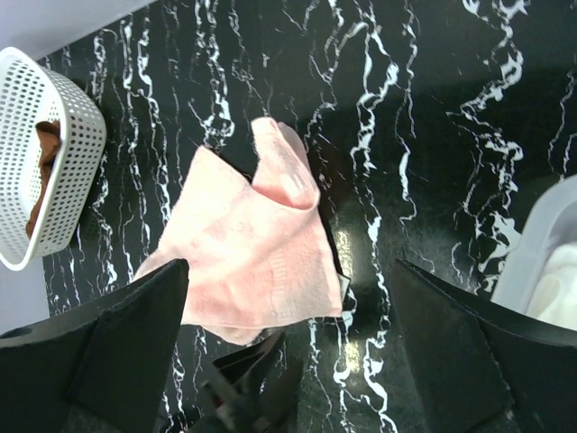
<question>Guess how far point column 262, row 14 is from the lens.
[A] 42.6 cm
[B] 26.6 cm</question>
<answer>A</answer>
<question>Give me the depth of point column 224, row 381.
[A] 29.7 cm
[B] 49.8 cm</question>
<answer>A</answer>
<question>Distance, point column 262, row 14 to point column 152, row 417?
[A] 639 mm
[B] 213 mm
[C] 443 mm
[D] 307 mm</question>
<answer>C</answer>
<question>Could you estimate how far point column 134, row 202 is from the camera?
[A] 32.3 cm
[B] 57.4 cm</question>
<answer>B</answer>
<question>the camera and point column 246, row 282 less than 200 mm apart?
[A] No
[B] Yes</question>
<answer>A</answer>
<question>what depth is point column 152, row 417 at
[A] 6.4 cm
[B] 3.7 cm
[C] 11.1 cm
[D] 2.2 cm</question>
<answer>C</answer>
